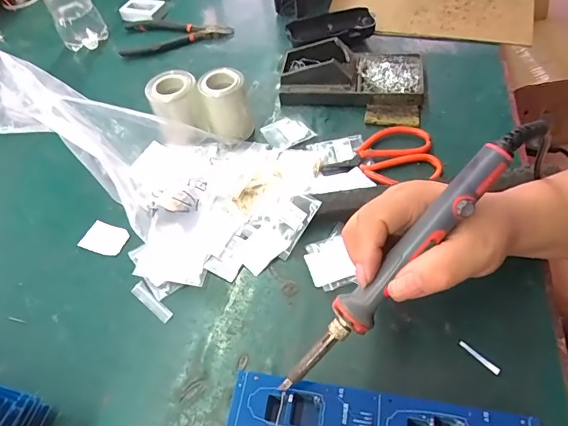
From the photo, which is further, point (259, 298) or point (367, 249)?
point (259, 298)

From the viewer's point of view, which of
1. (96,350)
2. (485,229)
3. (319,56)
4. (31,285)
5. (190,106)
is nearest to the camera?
(485,229)

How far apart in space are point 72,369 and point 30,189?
0.725ft

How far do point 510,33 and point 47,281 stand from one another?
1.901 ft

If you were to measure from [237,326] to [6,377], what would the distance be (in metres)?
0.18

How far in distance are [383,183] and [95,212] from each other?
28.3 centimetres

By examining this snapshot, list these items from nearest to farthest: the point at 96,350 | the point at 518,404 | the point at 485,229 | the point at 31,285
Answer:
the point at 485,229, the point at 518,404, the point at 96,350, the point at 31,285

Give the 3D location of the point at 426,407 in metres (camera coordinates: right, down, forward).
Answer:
(0.091, 0.125, 0.272)

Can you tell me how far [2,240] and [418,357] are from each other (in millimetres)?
395

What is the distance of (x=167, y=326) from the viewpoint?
0.34m

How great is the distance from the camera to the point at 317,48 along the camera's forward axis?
1.627ft

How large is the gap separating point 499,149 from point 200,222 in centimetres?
25.7

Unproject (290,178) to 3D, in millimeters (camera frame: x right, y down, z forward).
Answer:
(6, -34, 411)

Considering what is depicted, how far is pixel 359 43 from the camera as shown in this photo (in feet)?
1.77

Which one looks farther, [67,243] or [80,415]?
[67,243]

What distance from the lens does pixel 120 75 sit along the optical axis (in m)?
0.59

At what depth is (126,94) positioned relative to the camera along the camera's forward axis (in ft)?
1.92

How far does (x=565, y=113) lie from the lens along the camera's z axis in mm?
1305

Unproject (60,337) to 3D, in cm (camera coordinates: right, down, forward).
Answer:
(-18.1, 10.1, 34.2)

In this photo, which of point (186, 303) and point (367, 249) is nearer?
point (367, 249)

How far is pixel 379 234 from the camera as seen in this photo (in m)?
0.25

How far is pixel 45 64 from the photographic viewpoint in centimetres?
61.2

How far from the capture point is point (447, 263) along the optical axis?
24.1 centimetres
